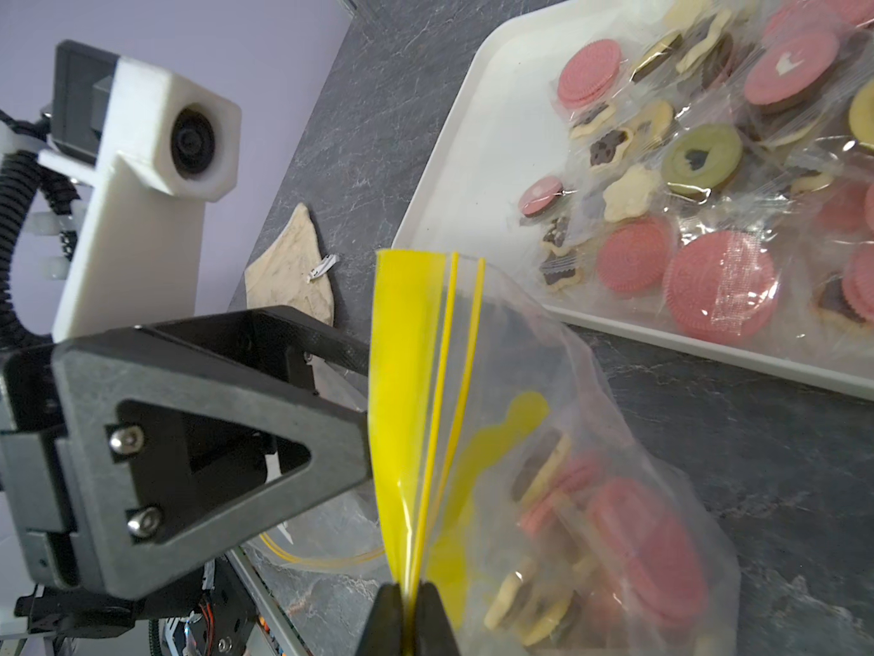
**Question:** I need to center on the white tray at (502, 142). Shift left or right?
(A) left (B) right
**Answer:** (B)

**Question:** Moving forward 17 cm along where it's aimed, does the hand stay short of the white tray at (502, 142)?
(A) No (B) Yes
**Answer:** (B)

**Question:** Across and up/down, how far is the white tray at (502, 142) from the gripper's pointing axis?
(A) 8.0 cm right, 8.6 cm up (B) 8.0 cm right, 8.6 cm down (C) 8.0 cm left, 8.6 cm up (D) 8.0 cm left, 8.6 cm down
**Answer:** (A)

